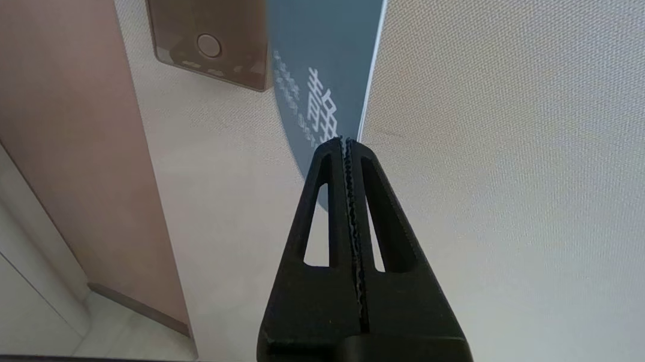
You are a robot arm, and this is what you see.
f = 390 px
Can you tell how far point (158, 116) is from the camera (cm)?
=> The distance between the lens and point (158, 116) is 35.0 centimetres.
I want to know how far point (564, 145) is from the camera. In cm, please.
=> The estimated depth of point (564, 145) from the camera is 23.3 centimetres.
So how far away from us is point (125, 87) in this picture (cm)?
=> Along the camera's viewing axis, point (125, 87) is 37.7 centimetres out.
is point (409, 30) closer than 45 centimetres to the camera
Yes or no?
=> Yes
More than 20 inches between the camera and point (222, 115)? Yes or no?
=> No
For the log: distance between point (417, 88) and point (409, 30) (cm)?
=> Straight-line distance, point (417, 88) to point (409, 30): 3.8 centimetres.
